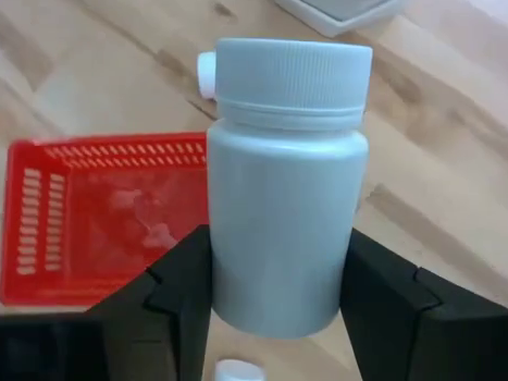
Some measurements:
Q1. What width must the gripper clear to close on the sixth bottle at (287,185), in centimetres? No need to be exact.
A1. Looks like 4 cm.

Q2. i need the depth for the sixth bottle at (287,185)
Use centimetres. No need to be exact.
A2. About 8 cm from the camera.

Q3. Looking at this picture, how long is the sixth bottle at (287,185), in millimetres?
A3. 67 mm or so.

